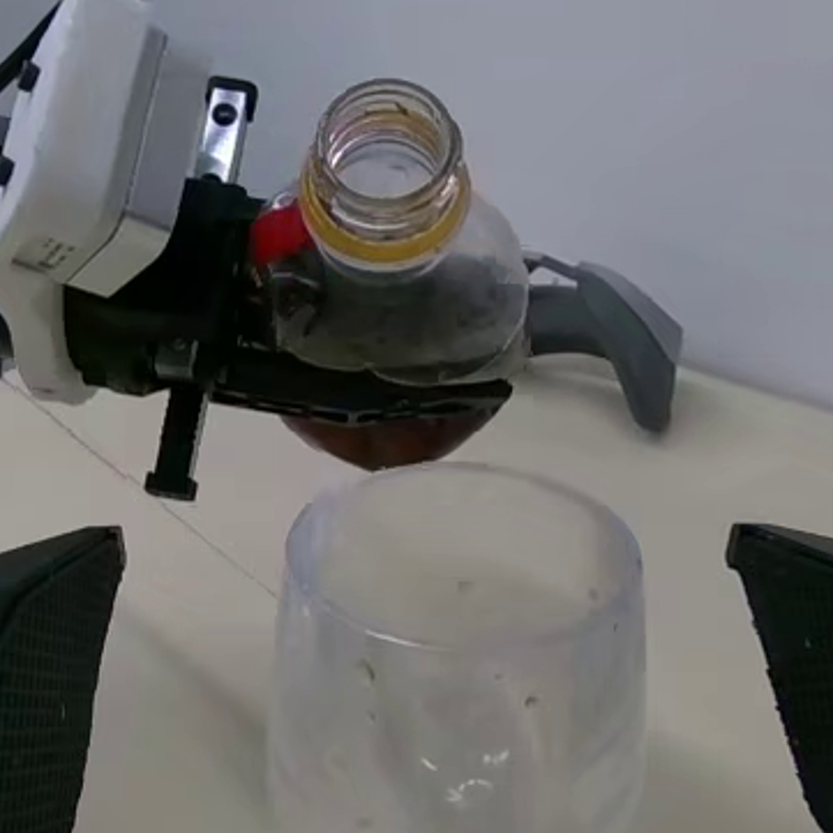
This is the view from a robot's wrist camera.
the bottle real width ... 2 inches.
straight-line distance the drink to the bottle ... 2 inches.
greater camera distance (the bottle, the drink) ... The drink.
